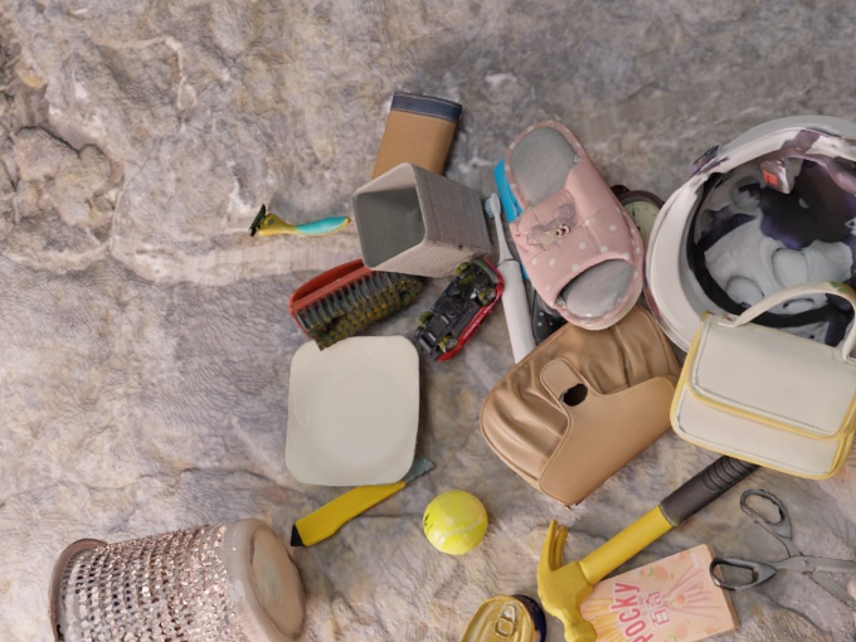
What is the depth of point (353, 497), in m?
1.243
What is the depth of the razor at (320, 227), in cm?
131.5
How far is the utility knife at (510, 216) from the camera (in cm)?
122.6
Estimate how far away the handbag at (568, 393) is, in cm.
112.7
